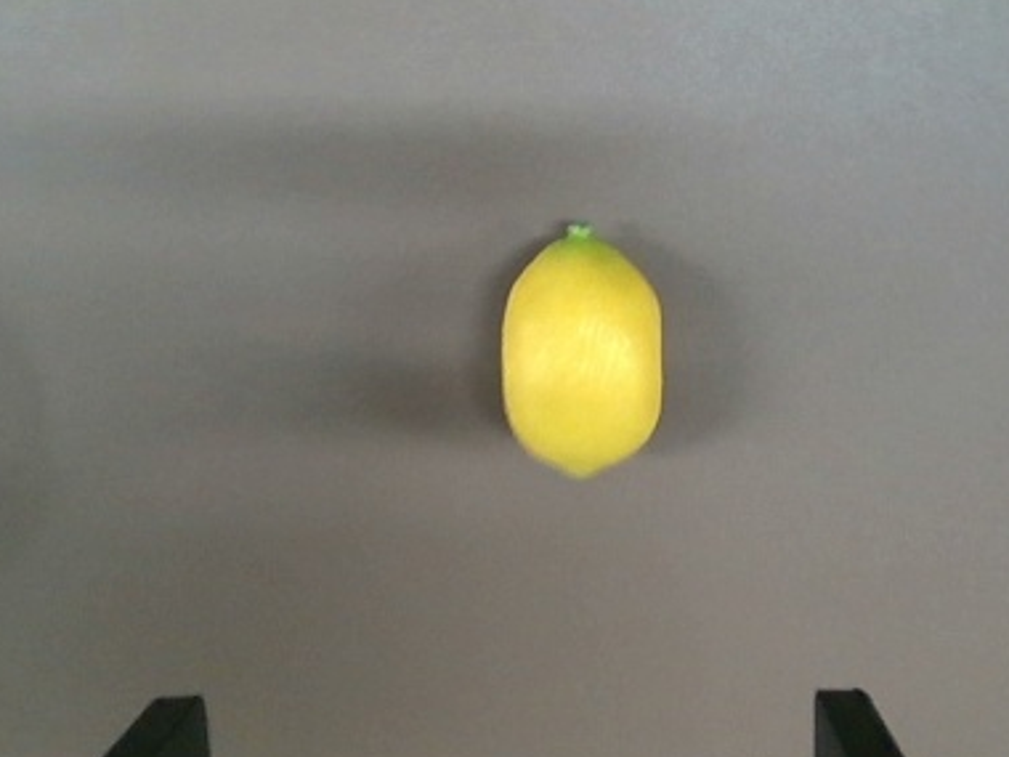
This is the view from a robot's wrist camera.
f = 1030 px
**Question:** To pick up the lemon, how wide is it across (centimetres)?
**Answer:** ~5.6 centimeters

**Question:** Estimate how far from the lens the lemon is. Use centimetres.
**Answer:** ~35.9 centimeters

